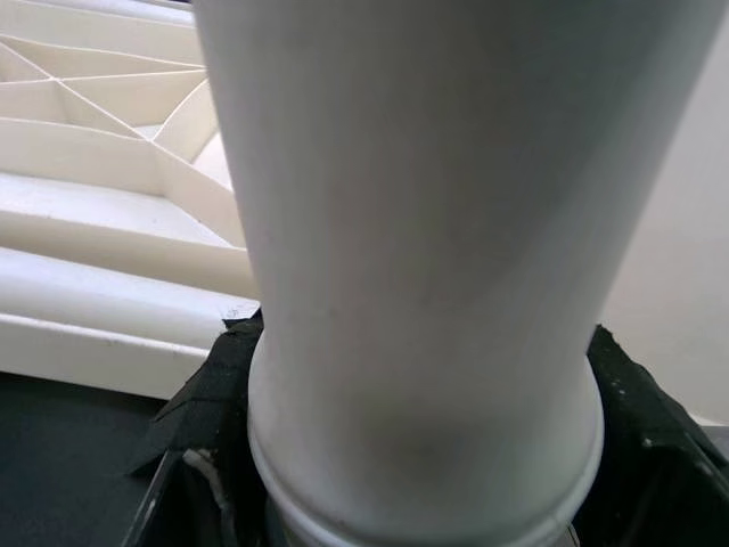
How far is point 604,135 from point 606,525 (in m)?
0.05

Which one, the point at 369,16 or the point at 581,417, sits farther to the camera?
the point at 581,417

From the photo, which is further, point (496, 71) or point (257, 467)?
point (257, 467)

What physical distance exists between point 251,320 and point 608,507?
62mm

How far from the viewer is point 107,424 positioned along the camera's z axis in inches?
6.07

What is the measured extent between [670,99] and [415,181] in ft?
0.09

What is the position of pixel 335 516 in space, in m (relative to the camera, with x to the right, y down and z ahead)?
(-0.004, 0.029, 0.056)

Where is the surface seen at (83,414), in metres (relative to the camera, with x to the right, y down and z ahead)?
(-0.096, 0.047, 0.156)

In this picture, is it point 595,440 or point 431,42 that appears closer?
point 431,42

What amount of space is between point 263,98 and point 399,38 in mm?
15

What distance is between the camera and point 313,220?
0.05 m

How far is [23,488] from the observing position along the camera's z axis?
14.2 cm

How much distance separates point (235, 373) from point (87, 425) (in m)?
0.12

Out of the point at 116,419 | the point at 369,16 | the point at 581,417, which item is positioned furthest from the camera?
the point at 116,419

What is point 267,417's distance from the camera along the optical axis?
0.199ft

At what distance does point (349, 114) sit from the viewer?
0.04 m

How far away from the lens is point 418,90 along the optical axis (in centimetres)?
4.2

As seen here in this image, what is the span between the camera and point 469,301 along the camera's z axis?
0.05 m

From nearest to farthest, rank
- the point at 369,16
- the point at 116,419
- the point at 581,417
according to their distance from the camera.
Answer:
the point at 369,16, the point at 581,417, the point at 116,419

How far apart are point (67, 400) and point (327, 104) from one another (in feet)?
0.53

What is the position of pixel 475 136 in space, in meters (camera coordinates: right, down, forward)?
(0.010, -0.013, 0.043)

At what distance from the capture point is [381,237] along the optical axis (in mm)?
50

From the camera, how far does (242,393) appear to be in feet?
0.21
